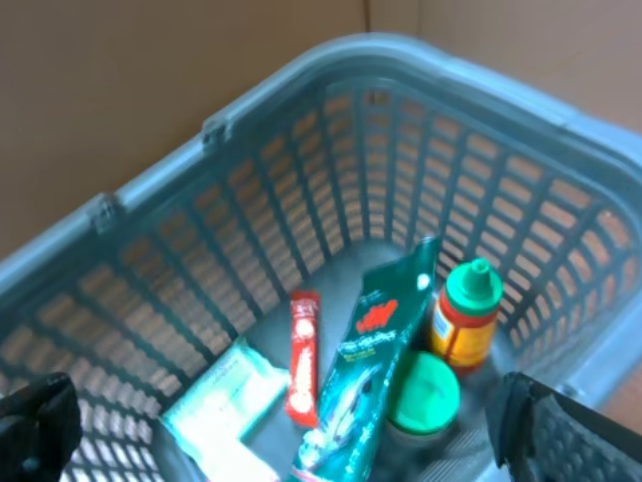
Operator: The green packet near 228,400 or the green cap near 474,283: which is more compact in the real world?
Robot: green cap
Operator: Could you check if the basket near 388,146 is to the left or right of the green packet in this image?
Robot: right
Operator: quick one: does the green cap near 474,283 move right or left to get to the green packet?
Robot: left
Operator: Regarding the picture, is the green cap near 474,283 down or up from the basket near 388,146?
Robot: down
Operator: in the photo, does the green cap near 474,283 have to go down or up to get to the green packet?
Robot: down
